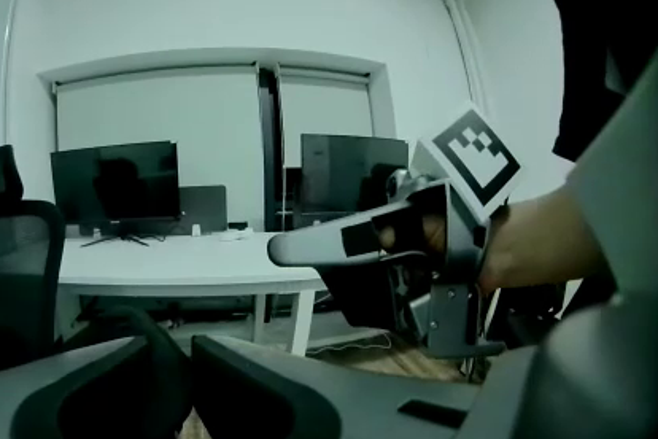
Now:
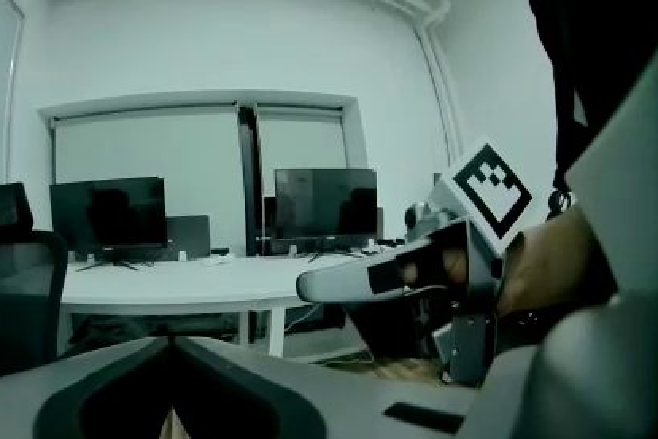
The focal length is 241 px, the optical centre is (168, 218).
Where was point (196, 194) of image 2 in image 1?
[211, 162]
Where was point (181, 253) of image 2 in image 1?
[195, 227]
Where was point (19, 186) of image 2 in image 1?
[7, 150]
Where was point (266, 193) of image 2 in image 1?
[288, 162]
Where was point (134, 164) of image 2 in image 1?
[144, 129]
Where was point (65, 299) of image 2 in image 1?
[64, 279]
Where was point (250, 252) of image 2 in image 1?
[269, 227]
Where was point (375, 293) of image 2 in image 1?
moved
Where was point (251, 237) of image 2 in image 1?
[271, 211]
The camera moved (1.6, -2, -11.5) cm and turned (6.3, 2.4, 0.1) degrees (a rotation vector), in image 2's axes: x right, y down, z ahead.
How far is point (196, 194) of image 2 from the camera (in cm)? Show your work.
Match in image 1: (211, 162)
Lens distortion: small
With the camera's turn undone = (211, 162) rotated by (-6.3, -2.4, -0.1) degrees = (200, 190)
Shift in x = 200 − 196 = 4 px, too small to triangulate
Estimated depth ≈ 160.4 cm
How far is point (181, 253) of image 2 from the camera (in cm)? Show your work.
Match in image 1: (195, 227)
Lens distortion: small
With the camera's turn undone = (195, 227) rotated by (-6.3, -2.4, -0.1) degrees = (185, 254)
Shift in x = 185 − 181 = 4 px, too small to triangulate
Estimated depth ≈ 138.7 cm
